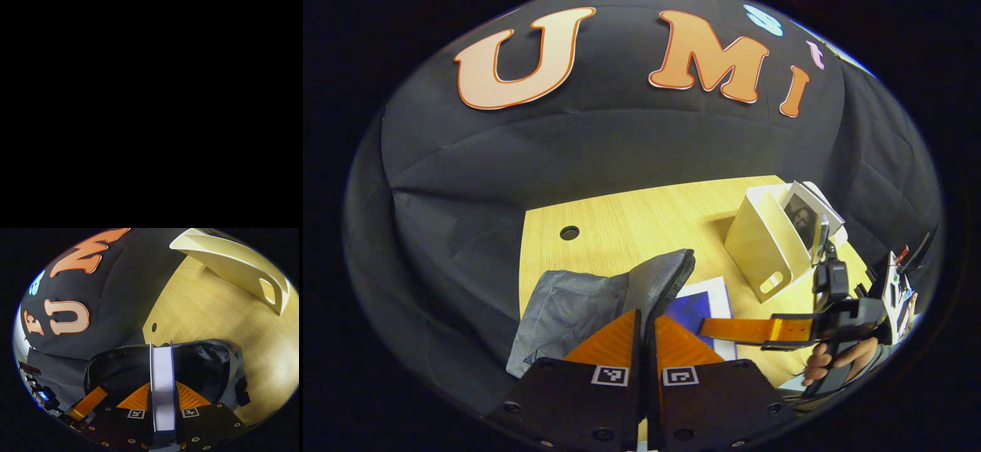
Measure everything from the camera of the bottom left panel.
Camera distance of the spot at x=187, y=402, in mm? From where the picture was taken, the spot at x=187, y=402 is about 80mm away.
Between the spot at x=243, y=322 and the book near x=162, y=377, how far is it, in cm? Measured point to point, the book near x=162, y=377 and the spot at x=243, y=322 are 21.8cm apart.
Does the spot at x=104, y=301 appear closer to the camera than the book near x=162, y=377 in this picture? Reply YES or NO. NO.
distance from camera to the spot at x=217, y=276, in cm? The range from the camera to the spot at x=217, y=276 is 18.9cm.
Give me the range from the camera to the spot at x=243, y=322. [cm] The spot at x=243, y=322 sits 14.2cm from the camera.
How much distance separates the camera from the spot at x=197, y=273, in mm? Looking through the camera, the spot at x=197, y=273 is about 269mm away.
